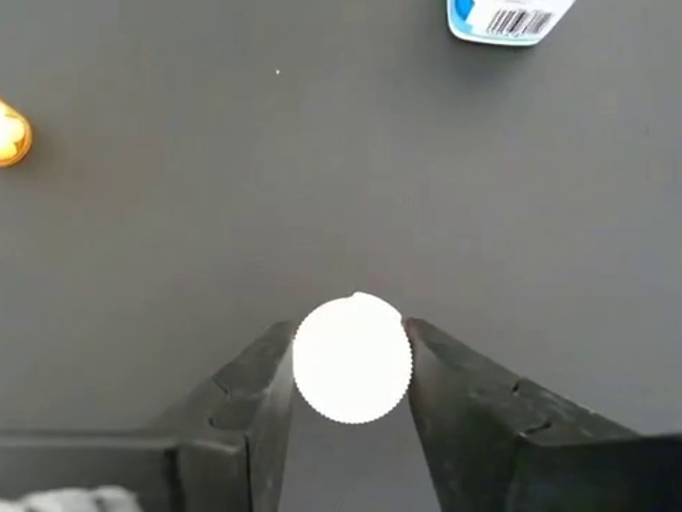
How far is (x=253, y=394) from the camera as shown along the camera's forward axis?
0.218 feet

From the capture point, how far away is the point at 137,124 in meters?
0.167

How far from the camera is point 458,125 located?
173 millimetres

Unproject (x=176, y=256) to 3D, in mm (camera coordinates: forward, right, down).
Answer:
(162, -60, 0)

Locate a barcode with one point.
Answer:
(509,17)

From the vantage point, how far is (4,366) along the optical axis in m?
0.155

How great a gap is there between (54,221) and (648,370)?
217mm

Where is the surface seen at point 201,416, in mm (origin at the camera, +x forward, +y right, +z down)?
(60, -19, 21)

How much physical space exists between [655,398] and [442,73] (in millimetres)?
136

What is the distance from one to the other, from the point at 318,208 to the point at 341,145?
25mm

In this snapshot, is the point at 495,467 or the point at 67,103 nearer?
the point at 495,467

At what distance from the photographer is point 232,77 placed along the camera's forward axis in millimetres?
171

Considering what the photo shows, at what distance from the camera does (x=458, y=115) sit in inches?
6.82

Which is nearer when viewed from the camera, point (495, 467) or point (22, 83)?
point (495, 467)

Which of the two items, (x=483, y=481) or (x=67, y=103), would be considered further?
(x=67, y=103)

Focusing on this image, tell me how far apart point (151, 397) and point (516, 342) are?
129 millimetres

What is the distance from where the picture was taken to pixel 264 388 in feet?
0.225

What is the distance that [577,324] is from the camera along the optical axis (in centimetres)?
16.6
